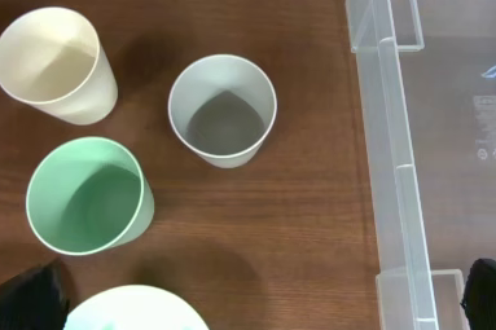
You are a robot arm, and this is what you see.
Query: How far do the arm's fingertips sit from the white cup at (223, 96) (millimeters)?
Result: Roughly 278 mm.
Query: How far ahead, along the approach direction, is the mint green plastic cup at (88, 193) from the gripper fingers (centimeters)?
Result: Roughly 21.6 cm ahead of the tips.
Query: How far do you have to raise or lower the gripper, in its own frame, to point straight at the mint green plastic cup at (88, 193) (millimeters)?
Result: Shift 122 mm down.
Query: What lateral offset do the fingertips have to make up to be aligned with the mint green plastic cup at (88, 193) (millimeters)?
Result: Something like 148 mm to the left.
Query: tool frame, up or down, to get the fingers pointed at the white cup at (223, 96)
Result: Move the gripper down.
